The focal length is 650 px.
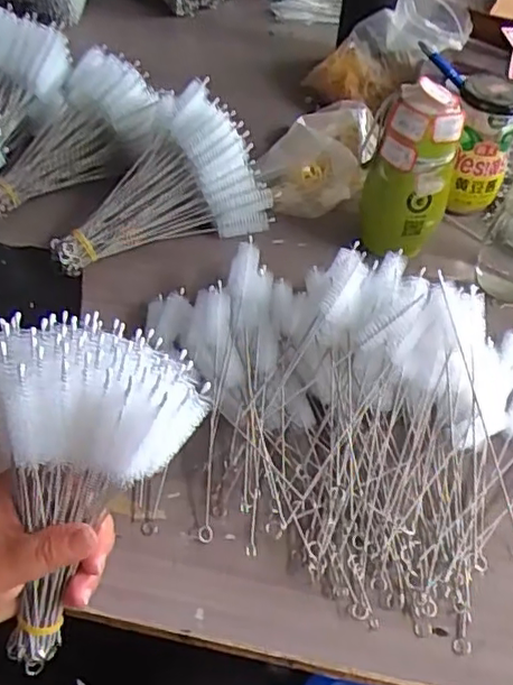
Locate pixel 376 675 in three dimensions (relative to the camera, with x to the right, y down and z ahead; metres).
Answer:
(0.072, 0.198, 0.376)

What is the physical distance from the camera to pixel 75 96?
2.104 ft

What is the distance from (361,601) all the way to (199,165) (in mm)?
391

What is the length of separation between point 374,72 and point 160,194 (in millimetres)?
334

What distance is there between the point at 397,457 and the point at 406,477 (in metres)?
0.016

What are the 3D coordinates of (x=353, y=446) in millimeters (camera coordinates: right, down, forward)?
(68, 73, 449)

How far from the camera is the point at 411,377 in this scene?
469mm

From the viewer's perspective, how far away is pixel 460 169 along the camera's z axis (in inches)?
25.43

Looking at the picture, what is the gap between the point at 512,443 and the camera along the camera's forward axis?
48.3 cm

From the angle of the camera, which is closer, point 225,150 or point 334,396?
point 334,396

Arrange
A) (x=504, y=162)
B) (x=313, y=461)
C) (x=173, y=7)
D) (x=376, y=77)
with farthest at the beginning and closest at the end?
(x=173, y=7) > (x=376, y=77) > (x=504, y=162) > (x=313, y=461)

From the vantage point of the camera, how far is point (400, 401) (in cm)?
47.3

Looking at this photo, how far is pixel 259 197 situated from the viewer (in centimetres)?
62.6

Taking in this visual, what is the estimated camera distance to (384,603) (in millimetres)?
405

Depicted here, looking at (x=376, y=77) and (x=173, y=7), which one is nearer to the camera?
(x=376, y=77)

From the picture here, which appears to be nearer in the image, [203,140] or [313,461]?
[313,461]

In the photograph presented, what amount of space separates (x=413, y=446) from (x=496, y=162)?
337 millimetres

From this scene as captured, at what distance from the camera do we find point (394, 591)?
0.408 metres

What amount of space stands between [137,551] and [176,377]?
0.148 m

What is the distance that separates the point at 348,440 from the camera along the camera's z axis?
0.446 meters

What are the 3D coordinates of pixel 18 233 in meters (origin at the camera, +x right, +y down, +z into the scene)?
(-0.218, -0.099, 0.608)

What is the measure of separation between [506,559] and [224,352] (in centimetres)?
24.9

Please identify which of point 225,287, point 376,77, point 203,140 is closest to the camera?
point 225,287
